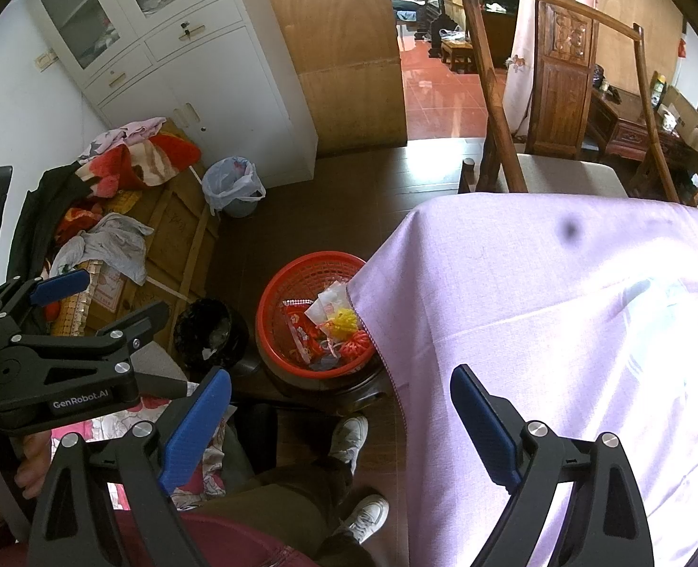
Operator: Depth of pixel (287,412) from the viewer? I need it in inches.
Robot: It's 38.1 in away.
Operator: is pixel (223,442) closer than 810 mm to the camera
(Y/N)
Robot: Y
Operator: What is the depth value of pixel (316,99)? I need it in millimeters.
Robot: Somewhere near 1374 mm.
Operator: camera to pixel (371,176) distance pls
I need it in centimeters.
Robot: Roughly 144.7 cm.
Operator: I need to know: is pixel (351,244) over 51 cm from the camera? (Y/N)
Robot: Y
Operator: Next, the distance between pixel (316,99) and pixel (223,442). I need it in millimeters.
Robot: They're about 1611 mm apart.
